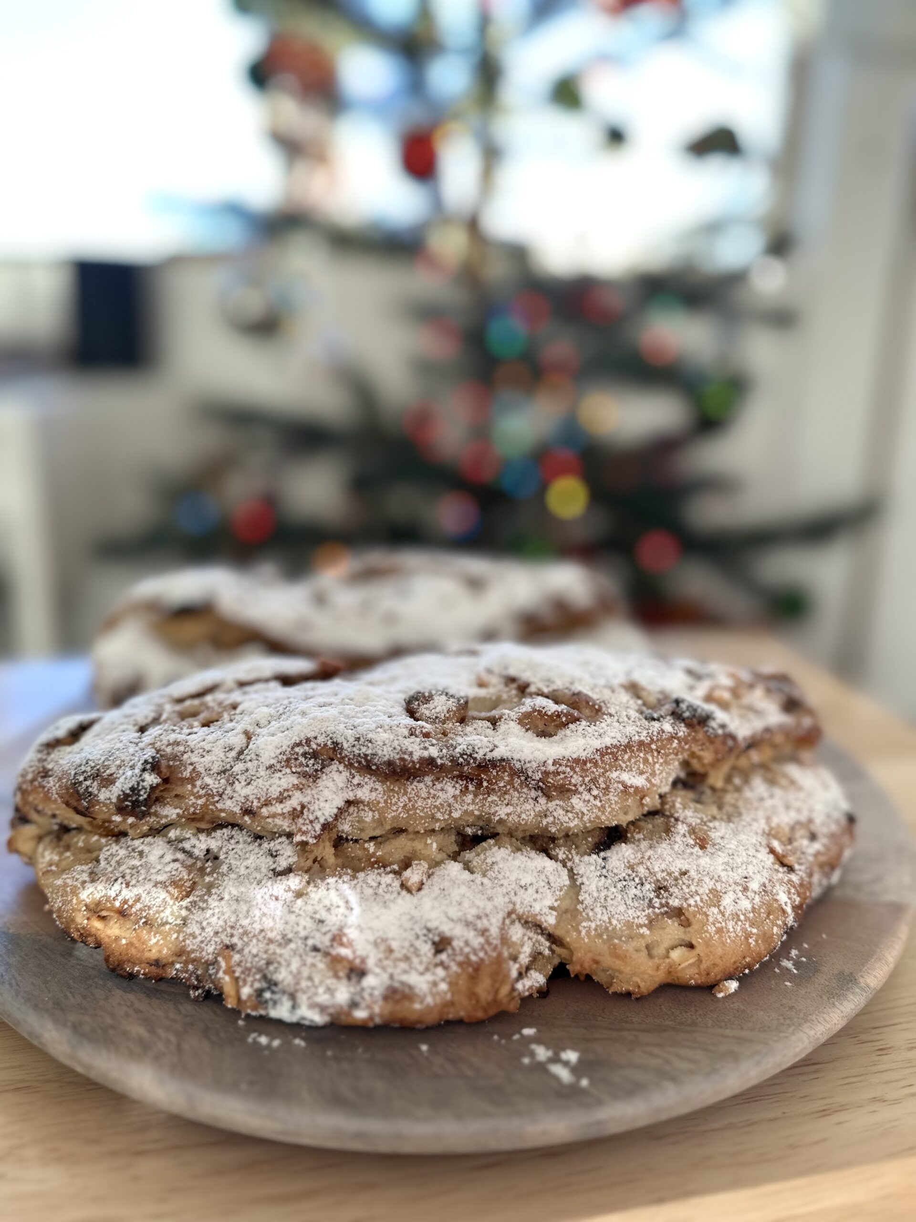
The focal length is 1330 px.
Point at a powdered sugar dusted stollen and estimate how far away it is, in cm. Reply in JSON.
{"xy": [458, 903], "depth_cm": 38.3}
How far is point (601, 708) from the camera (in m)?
0.412
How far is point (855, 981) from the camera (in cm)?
39.2
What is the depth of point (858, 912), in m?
0.420
